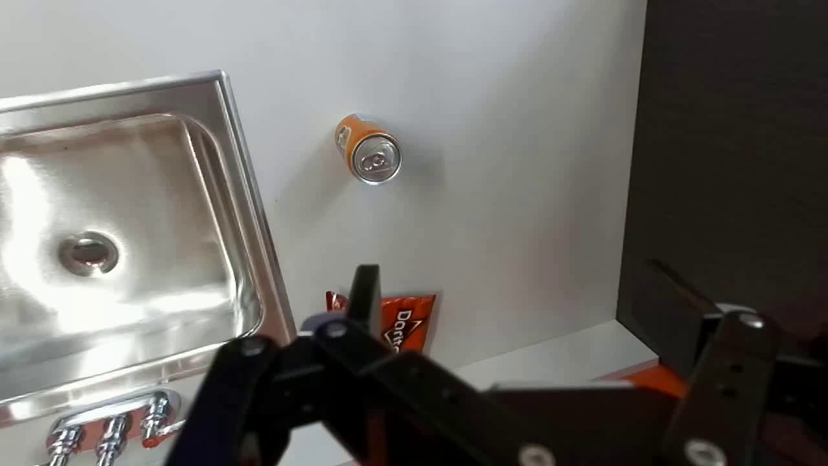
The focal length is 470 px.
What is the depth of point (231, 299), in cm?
68.2
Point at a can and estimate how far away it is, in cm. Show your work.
Pixel: (366, 144)
Edge pixels: (345, 160), (391, 135)
Apparent size = sqrt((391 - 345)**2 + (160 - 135)**2) = 52 px
Physical size ~ 5.3 cm
Distance = focal length * physical size / apparent size = 470 * 5.3 / 52 = 47.9 cm
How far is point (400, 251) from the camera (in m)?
0.635
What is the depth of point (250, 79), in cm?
50.2
